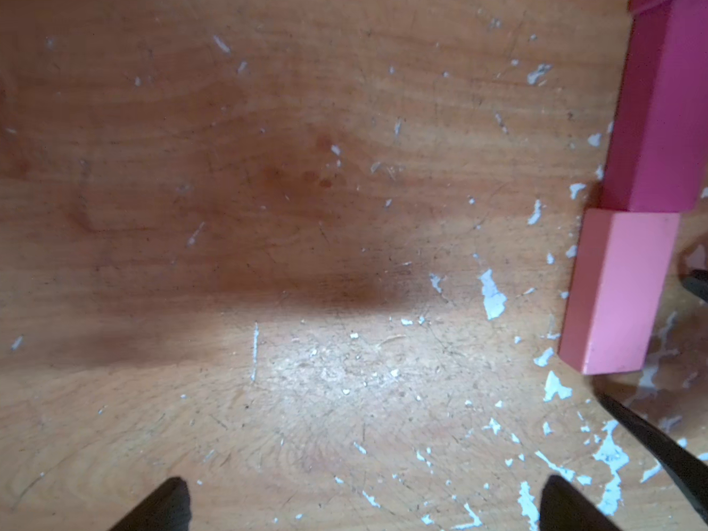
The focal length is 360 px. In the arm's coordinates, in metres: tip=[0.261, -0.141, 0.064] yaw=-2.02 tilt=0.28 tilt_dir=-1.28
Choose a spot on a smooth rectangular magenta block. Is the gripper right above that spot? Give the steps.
Smooth rectangular magenta block: pixel (683, 40)
Going straight down, the gripper lands at: (338, 394)
Gap right in the image ≈ 0.108 m
Gap up in the image ≈ 0.114 m
Image right, in the arm's axes = (cos(yaw), sin(yaw)) = (cos(-2.02), sin(-2.02)) = (-0.434, -0.901)
Image up, in the arm's axes = (-sin(yaw), cos(yaw)) = (0.901, -0.434)
Move = gap right · image right + gap up · image up = 0.108 · (-0.434, -0.901) + 0.114 · (0.901, -0.434) = (0.056, -0.147) m
Target = tip + move = (0.261, -0.141) + (0.056, -0.147) = (0.317, -0.288) m
Length of the move = √(0.056² + (-0.147)²) = 0.157 m
Lined up (within 0.02 m)? 0.157 ≥ 0.02, so no
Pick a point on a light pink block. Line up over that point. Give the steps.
Light pink block: pixel (626, 242)
Going straight down, the gripper lands at: (338, 394)
Gap right in the image ≈ 0.103 m
Gap up in the image ≈ 0.055 m
Image right, in the arm's axes = (cos(yaw), sin(yaw)) = (cos(-2.02), sin(-2.02)) = (-0.434, -0.901)
Image up, in the arm's axes = (-sin(yaw), cos(yaw)) = (0.901, -0.434)
Move = gap right · image right + gap up · image up = 0.103 · (-0.434, -0.901) + 0.055 · (0.901, -0.434) = (0.005, -0.117) m
Target = tip + move = (0.261, -0.141) + (0.005, -0.117) = (0.266, -0.258) m
Length of the move = √(0.005² + (-0.117)²) = 0.117 m
Lined up already (within 0.02 m)? 0.117 ≥ 0.02, so no
